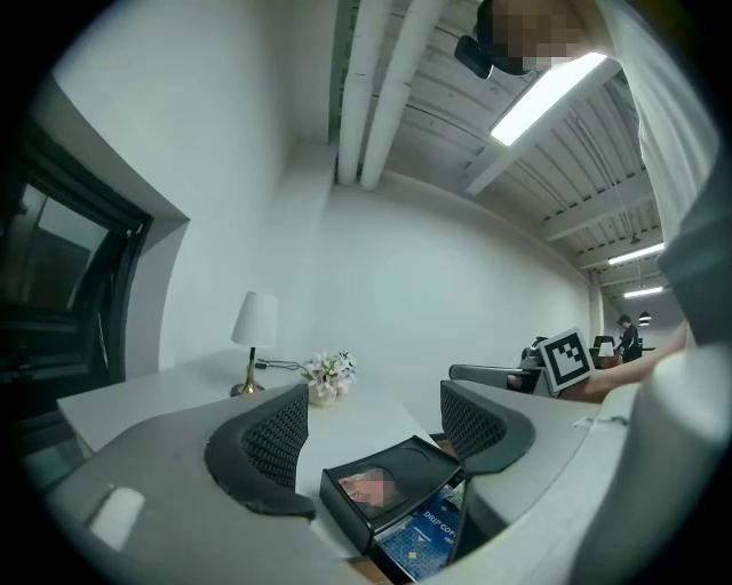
camera depth of pixel <477, 279>: 60.1 inches
pixel <381, 427> depth value: 19.0 inches
range to pixel <375, 423>: 20.0 inches
range to pixel <382, 394>: 30.6 inches
